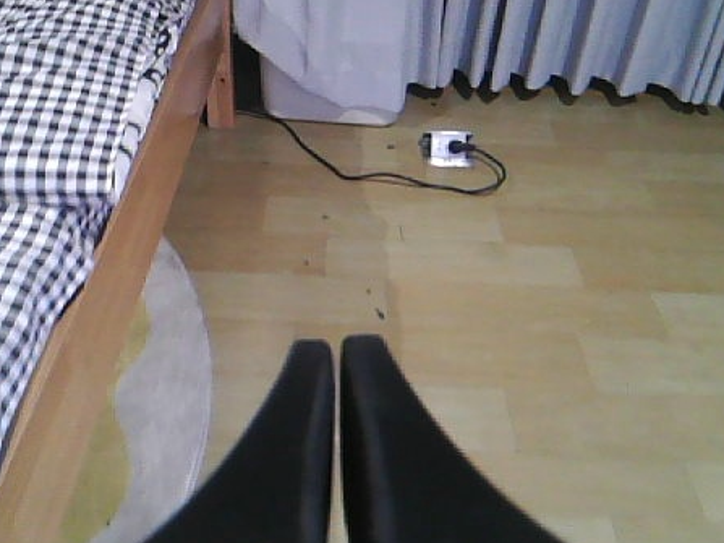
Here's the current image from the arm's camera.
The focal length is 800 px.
[request] If I'm looking through this camera, how far away is the spot at column 178, row 162?
[reply] Estimated at 131 centimeters.
[request] Tell me the distance between the camera and the spot at column 412, row 282.
[reply] 154 centimeters or so.
[request] From where this photo was taken, how far away is the spot at column 89, row 182?
[reply] It's about 84 centimeters away.
[request] How far is the spot at column 540, row 362 from where the picture was taken?
[reply] Maybe 141 centimeters.
